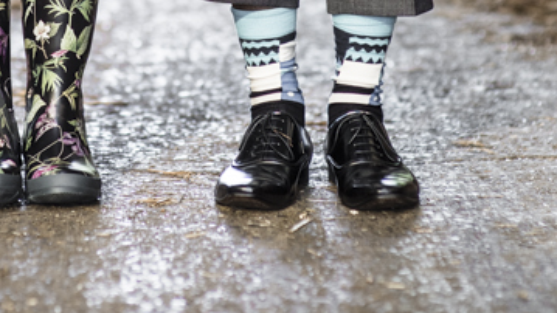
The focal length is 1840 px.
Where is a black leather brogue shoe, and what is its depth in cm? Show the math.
Pixel: (267, 165)
Edges: (238, 206), (297, 123)
Size in pixels = sqrt((297 - 238)^2 + (206 - 123)^2) = 102 px
Real size ≈ 11.3 cm
Distance from the camera = focal length * real size / size in pixels = 1840 * 11.3 / 102 = 203.8 cm
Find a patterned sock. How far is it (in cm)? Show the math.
Pixel: (270, 59)
Edges: (259, 10), (300, 124)
Size in pixels = sqrt((300 - 259)^2 + (124 - 10)^2) = 121 px
Real size ≈ 14.2 cm
Distance from the camera = focal length * real size / size in pixels = 1840 * 14.2 / 121 = 215.9 cm
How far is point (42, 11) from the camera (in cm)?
209.7
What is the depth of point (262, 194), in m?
1.988
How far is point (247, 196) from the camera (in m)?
1.987
